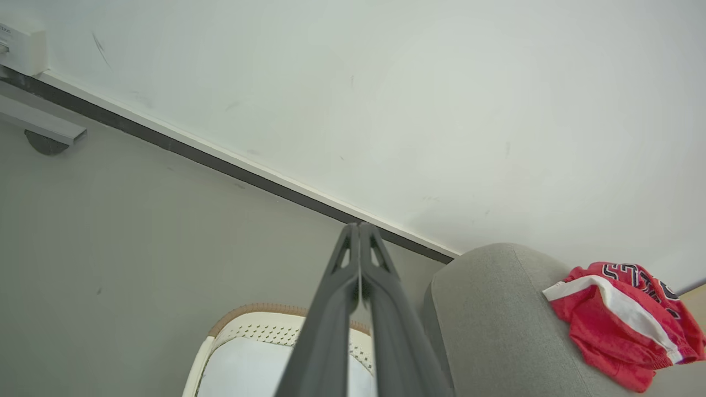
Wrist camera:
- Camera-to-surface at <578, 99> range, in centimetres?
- Approx. 59.5 centimeters
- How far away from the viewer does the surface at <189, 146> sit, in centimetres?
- Approx. 65.2 centimeters
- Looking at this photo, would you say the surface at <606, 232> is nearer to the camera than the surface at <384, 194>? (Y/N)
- N
